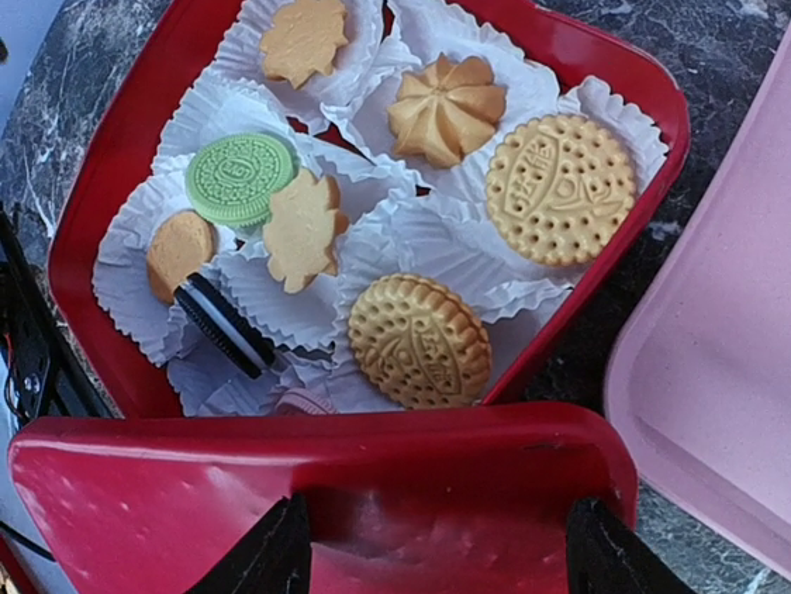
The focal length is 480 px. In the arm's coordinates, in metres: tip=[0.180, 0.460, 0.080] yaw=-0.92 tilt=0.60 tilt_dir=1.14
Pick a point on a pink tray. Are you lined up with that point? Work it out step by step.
Pink tray: at (726, 420)
Going straight down, the gripper lands at: (439, 524)
Offset right in the picture ≈ 0.076 m
Offset up in the picture ≈ 0.010 m
Picture right, in the arm's axes = (cos(yaw), sin(yaw)) = (cos(-0.92), sin(-0.92)) = (0.606, -0.796)
Picture up, in the arm's axes = (-sin(yaw), cos(yaw)) = (0.796, 0.606)
Move = offset right × picture right + offset up × picture up = 0.076 × (0.606, -0.796) + 0.010 × (0.796, 0.606) = (0.054, -0.054) m
Goal = tip + move = (0.180, 0.460) + (0.054, -0.054) = (0.234, 0.406) m
Distance to move = √(0.054² + (-0.054)²) = 0.076 m
Lined up (within 0.02 m)? 0.076 ≥ 0.02, so no
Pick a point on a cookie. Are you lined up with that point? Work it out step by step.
Cookie: at (420, 345)
Going straight down, the gripper lands at: (439, 524)
Offset right in the picture ≈ -0.019 m
Offset up in the picture ≈ 0.037 m
Picture right, in the arm's axes = (cos(yaw), sin(yaw)) = (cos(-0.92), sin(-0.92)) = (0.606, -0.796)
Picture up, in the arm's axes = (-sin(yaw), cos(yaw)) = (0.796, 0.606)
Move = offset right × picture right + offset up × picture up = -0.019 × (0.606, -0.796) + 0.037 × (0.796, 0.606) = (0.018, 0.038) m
Goal = tip + move = (0.180, 0.460) + (0.018, 0.038) = (0.198, 0.498) m
Distance to move = √(0.018² + 0.038²) = 0.042 m
Lined up (within 0.02 m)? 0.042 ≥ 0.02, so no
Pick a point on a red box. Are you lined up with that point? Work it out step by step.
Red box: at (560, 42)
Going straight down, the gripper lands at: (439, 524)
Offset right in the picture ≈ 0.027 m
Offset up in the picture ≈ 0.120 m
Picture right, in the arm's axes = (cos(yaw), sin(yaw)) = (cos(-0.92), sin(-0.92)) = (0.606, -0.796)
Picture up, in the arm's axes = (-sin(yaw), cos(yaw)) = (0.796, 0.606)
Move = offset right × picture right + offset up × picture up = 0.027 × (0.606, -0.796) + 0.120 × (0.796, 0.606) = (0.112, 0.051) m
Goal = tip + move = (0.180, 0.460) + (0.112, 0.051) = (0.292, 0.511) m
Distance to move = √(0.112² + 0.051²) = 0.123 m
Lined up (within 0.02 m)? 0.123 ≥ 0.02, so no
